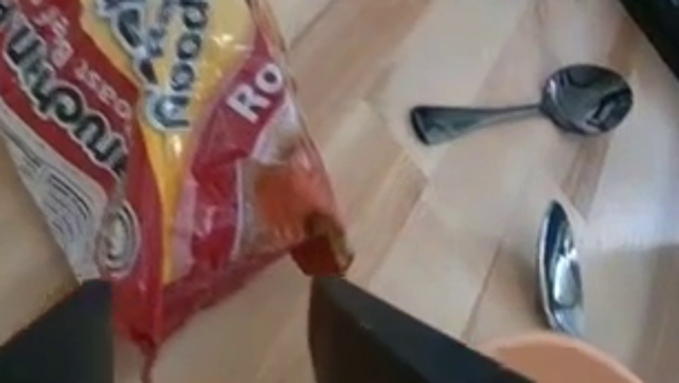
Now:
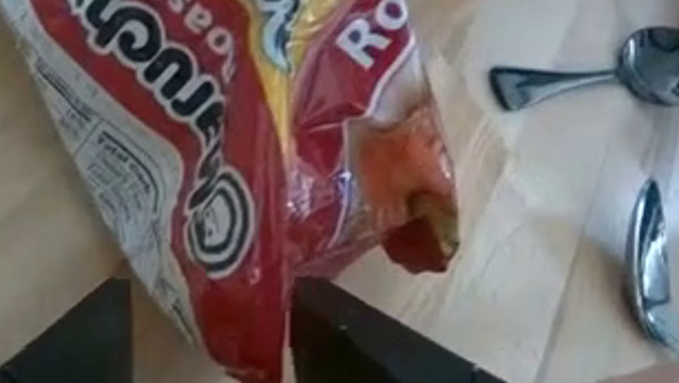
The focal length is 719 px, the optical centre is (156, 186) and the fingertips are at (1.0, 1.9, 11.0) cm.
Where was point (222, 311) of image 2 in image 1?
[120, 301]
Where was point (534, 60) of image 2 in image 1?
[456, 99]
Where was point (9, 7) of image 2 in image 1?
out of view
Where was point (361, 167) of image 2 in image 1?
[257, 197]
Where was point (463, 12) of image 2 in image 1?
[387, 60]
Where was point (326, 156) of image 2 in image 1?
[222, 189]
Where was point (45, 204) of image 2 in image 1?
[12, 228]
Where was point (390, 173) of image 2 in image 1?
[286, 201]
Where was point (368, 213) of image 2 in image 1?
[264, 233]
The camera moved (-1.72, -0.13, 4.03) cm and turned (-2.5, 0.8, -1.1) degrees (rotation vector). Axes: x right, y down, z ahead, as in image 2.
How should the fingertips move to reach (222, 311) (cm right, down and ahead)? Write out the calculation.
In image 1: (120, 301)
Lens distortion: small
Corrected for the turn = (120, 301) rotated by (2.5, -0.8, 1.1) degrees = (108, 268)
Disparity in x = 108 − 222 = -114 px
Pixels from centre = 108 − 156 = -48 px
Depth = (focal length × move right − pixels from centre × move ahead) / disparity = (719 × (-1.72) − (-48) × 4.03) / (-114) = (-1236.68 − (-193.44)) / (-114) = -1043.24 / (-114) = 9.2 cm
Right of the camera = (x − centre x) × depth / focal length = (222 − 156) × 9.2 / 719 = 0.8 cm
Down from the camera = (y − centre y) × depth / focal length = (311 − 186) × 9.2 / 719 = 1.6 cm
Offset = (right, down, depth) − fingertips = (0.8, 1.6, 9.2) − (1.0, 1.9, 11.0) = (-0.2, -0.3, -1.8) cm
Would the fingertips close on that exact spot? yes
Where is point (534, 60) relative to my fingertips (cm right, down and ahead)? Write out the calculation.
In image 1: (456, 99)
Lens distortion: small
Corrected for the turn = (456, 99) rotated by (2.5, -0.8, 1.1) degrees = (448, 73)
Disparity in x = 448 − 534 = -86 px
Pixels from centre = 448 − 156 = 292 px
Depth = (focal length × move right − pixels from centre × move ahead) / disparity = (719 × (-1.72) − 292 × 4.03) / (-86) = (-1236.68 − 1176.76) / (-86) = -2413.44 / (-86) = 28.1 cm
Right of the camera = (x − centre x) × depth / focal length = (534 − 156) × 28.1 / 719 = 14.8 cm
Down from the camera = (y − centre y) × depth / focal length = (60 − 186) × 28.1 / 719 = -4.9 cm
Offset = (right, down, depth) − fingertips = (14.8, -4.9, 28.1) − (1.0, 1.9, 11.0) = (13.8, -6.8, 17.1) cm
Would the fingertips close on that exact spot? no
